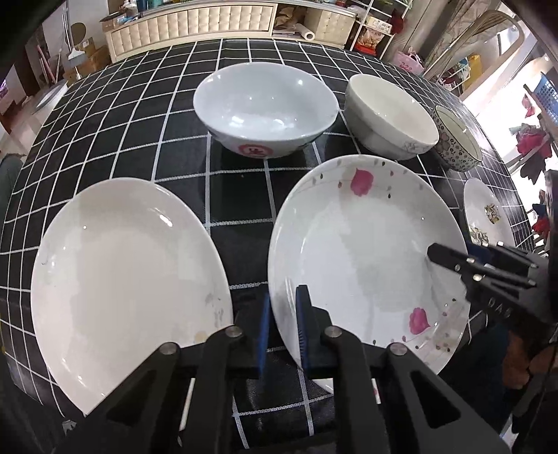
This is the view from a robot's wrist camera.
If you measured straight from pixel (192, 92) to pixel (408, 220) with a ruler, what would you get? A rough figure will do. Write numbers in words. Two hundred eighty-five millimetres
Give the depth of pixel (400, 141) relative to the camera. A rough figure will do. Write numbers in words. One hundred sixty millimetres
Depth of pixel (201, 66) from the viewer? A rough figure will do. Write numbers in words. Two hundred thirty millimetres
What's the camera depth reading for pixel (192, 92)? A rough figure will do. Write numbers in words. Two hundred five millimetres
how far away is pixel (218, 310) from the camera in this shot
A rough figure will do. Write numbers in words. One hundred fifteen millimetres
